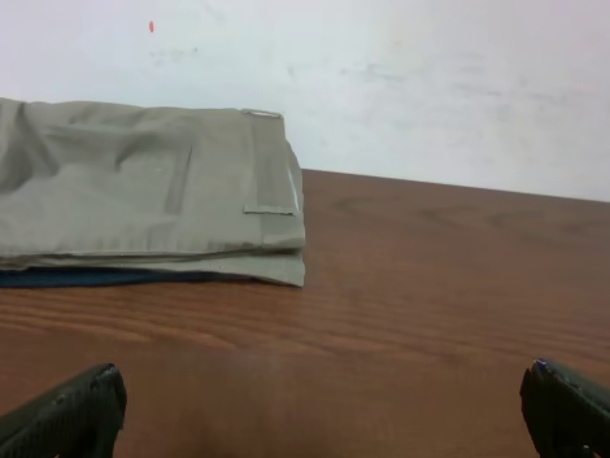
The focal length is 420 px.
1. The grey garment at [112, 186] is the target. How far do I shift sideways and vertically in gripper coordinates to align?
Left: 7.2 in, down: 2.0 in
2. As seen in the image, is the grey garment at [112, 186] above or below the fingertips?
Above
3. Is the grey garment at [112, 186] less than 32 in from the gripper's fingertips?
Yes
